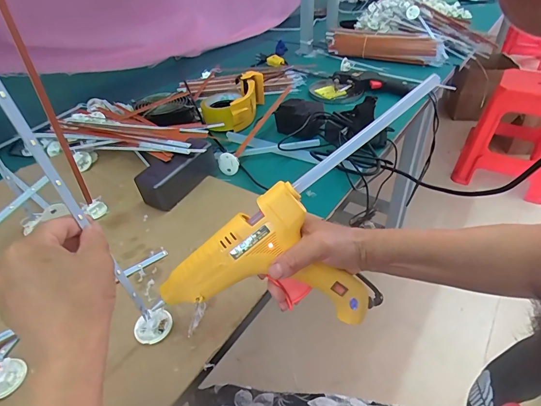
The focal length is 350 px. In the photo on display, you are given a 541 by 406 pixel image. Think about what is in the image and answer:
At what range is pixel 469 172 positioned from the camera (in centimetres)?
182.7

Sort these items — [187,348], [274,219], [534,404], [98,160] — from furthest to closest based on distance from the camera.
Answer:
[98,160] → [187,348] → [274,219] → [534,404]

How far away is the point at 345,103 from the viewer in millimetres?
840

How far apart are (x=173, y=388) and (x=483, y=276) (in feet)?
1.026

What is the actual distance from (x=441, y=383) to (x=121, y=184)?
1.072 m

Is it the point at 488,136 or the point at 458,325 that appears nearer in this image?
the point at 458,325

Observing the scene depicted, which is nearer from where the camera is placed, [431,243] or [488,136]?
[431,243]

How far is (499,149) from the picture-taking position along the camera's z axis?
201.7 cm

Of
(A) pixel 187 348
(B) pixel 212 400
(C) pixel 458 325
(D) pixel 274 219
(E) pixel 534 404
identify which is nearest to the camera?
(E) pixel 534 404

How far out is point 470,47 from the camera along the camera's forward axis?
1.101 metres

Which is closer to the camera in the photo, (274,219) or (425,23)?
(274,219)

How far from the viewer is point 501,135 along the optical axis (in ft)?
6.609

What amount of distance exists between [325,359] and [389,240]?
0.847m

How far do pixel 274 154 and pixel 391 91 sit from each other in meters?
0.413

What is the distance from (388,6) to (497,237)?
1.151m

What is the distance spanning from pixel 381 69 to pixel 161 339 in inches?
35.40

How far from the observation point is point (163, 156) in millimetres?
545

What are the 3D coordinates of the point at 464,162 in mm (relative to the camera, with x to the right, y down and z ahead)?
(1021, -213, 1817)

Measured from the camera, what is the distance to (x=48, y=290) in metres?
0.206

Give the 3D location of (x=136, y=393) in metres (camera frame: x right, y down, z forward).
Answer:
(-0.123, 0.175, 0.318)

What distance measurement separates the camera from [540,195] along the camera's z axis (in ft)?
5.644

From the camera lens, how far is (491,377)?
0.216 metres

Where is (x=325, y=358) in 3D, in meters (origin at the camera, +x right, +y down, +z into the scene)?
(0.168, 0.475, 1.058)
